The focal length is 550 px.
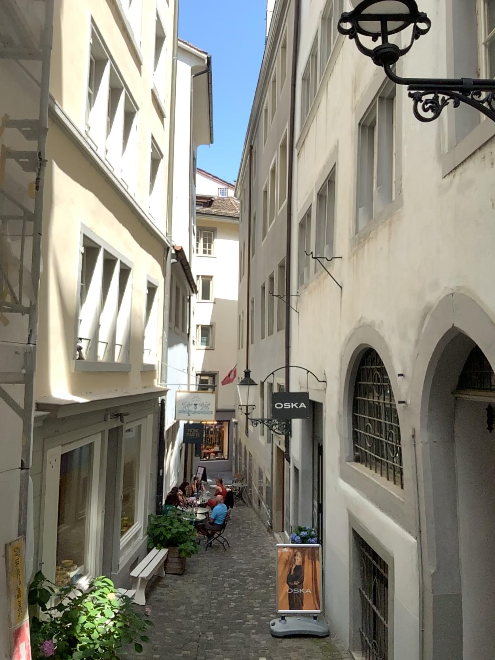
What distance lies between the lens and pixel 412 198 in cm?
470

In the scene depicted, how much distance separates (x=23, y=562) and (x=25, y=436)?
0.73m

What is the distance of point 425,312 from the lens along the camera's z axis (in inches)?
172

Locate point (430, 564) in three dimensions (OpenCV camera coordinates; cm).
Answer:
(149, 193, 452)

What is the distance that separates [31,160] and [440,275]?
9.49 feet

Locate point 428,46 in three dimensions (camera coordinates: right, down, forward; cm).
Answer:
(146, -230, 451)

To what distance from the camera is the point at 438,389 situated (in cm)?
445

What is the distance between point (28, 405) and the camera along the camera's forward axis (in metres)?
3.24

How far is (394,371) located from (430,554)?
1.53m

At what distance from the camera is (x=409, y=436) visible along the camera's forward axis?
470 cm

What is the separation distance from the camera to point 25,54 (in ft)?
10.2

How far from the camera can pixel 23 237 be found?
3.00m

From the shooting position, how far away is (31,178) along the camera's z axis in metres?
2.93

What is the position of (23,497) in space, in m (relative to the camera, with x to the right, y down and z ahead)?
(-1.30, 0.98, 3.19)

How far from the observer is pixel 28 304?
3125 millimetres
